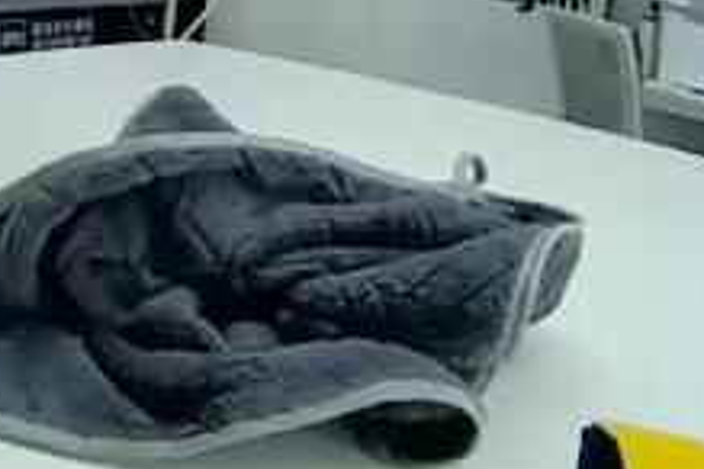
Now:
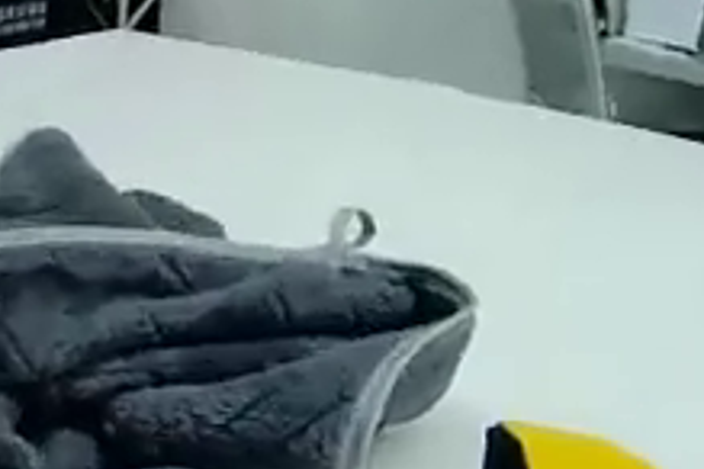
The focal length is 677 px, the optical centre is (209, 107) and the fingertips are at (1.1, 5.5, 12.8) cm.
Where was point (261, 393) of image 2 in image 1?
[441, 264]
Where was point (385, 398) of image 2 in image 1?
[540, 270]
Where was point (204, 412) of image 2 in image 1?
[390, 282]
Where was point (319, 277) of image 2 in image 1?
[451, 204]
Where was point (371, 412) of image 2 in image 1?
[531, 280]
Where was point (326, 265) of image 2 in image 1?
[454, 196]
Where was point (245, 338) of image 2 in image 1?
[399, 246]
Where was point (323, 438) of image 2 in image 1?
[498, 294]
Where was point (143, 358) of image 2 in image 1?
[320, 251]
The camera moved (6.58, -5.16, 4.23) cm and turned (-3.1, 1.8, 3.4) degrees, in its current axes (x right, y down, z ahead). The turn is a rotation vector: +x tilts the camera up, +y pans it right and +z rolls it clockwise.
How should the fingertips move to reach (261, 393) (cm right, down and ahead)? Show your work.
Same point in image 1: (441, 264)
Lens distortion: noticeable, but triangulation still works here
Corrected for the turn = (441, 264) rotated by (3.1, -1.8, -3.4) degrees = (423, 211)
Disparity in y = 211 - 393 = -182 px
Pixels from centre = 211 - 107 = 104 px
Depth = (focal length * move down - pixels from centre * move ahead) / disparity = (677 * (-5.16) - 104 * 4.23) / (-182) = (-3493.32 - 439.92) / (-182) = -3933.24 / (-182) = 21.6 cm
Right of the camera: about 1.8 cm
Down from the camera: about 9.8 cm
Offset = (right, down, depth) - fingertips = (1.8, 9.8, 21.6) - (1.1, 5.5, 12.8) = (0.7, 4.3, 8.8) cm
Would the fingertips close on that exact spot? no
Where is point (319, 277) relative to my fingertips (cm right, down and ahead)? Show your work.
Same point in image 1: (451, 204)
Lens distortion: small
Corrected for the turn = (451, 204) rotated by (3.1, -1.8, -3.4) degrees = (430, 152)
Disparity in y = 152 - 277 = -125 px
Pixels from centre = 152 - 107 = 45 px
Depth = (focal length * move down - pixels from centre * move ahead) / disparity = (677 * (-5.16) - 45 * 4.23) / (-125) = (-3493.32 - 190.35) / (-125) = -3683.67 / (-125) = 29.5 cm
Right of the camera: about 5.0 cm
Down from the camera: about 7.7 cm
Offset = (right, down, depth) - fingertips = (5.0, 7.7, 29.5) - (1.1, 5.5, 12.8) = (3.9, 2.2, 16.7) cm
Would the fingertips close on that exact spot? no
